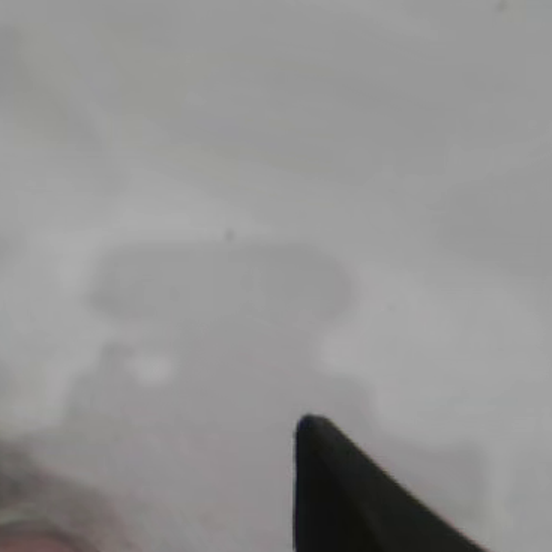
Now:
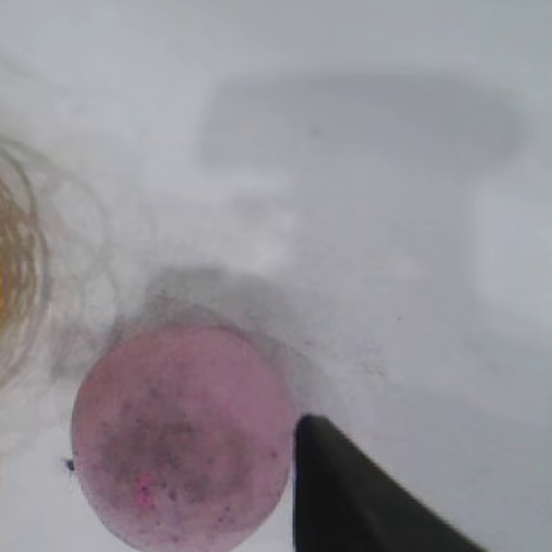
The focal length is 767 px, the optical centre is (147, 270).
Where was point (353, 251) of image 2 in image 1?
[161, 454]
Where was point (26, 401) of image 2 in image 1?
out of view
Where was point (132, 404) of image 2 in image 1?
out of view
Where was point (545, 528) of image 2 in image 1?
out of view
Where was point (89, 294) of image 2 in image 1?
out of view
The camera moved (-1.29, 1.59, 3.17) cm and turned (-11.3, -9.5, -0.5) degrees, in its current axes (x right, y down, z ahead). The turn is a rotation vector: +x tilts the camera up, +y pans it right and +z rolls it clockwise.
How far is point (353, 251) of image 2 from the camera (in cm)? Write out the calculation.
In image 1: (161, 454)
Lens distortion: small
Corrected for the turn = (161, 454) rotated by (11.3, 9.5, 0.5) degrees = (287, 301)
Disparity in x = 287 - 353 = -66 px
Pixels from centre = 287 - 147 = 140 px
Depth = (focal length · move right - pixels from centre · move ahead) / disparity = (767 · (-1.29) - 140 · 3.17) / (-66) = (-989.43 - 443.8) / (-66) = -1433.23 / (-66) = 21.7 cm
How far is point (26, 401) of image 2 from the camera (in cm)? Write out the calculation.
In image 1: out of view, so can't triangulate
Estimated depth ≈ 25.0 cm
